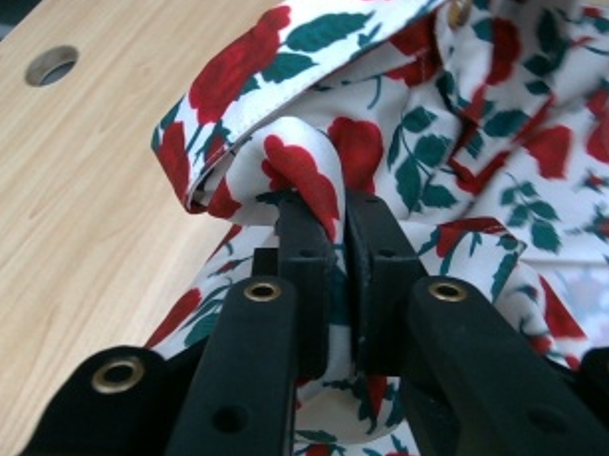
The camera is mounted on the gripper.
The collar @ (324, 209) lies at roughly 9.9 centimeters from the camera.
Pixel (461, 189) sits 22.0 centimeters from the camera.
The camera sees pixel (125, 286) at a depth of 23.7 centimeters.
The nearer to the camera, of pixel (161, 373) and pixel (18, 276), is pixel (161, 373).
